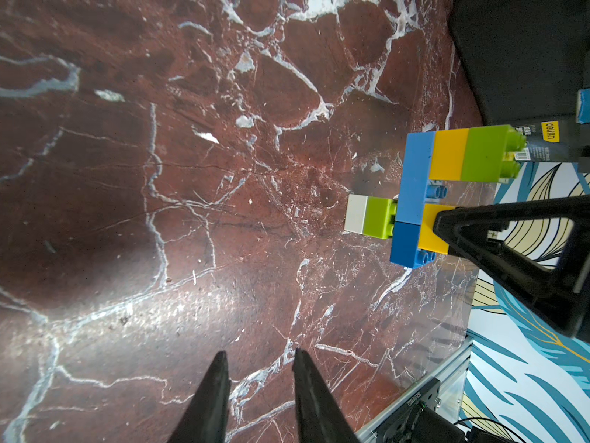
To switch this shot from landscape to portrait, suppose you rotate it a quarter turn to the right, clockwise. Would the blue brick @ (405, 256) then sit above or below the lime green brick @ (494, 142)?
above
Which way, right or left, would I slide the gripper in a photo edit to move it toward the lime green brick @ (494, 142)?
right
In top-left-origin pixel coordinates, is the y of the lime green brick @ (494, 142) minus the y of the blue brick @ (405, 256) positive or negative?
negative
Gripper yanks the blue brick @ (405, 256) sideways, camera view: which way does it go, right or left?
left
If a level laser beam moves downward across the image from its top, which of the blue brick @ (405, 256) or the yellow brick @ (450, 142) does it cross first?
the yellow brick
